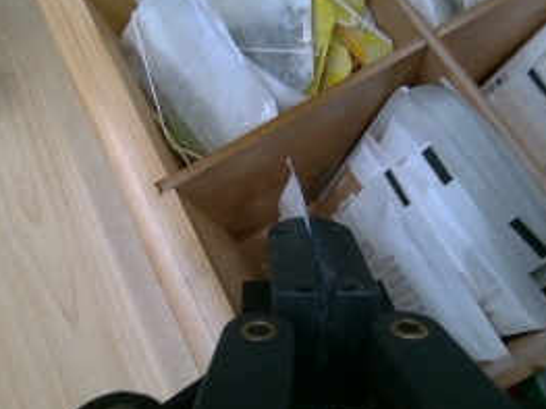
i need the depth for the surface at <142, 131>
11.1 cm
Which of these is closer to the viewer: the surface at <254, 79> or the surface at <144, 376>?
the surface at <254, 79>
How much distance separates the camera from the surface at <389, 77>?
10.8 cm
Give the depth of the surface at <206, 52> relative to the camera.
11.9 cm
How far from the camera would you say the surface at <461, 252> is?
10.4 cm
Give me the range from the camera to the surface at <403, 36>.
11.2 cm
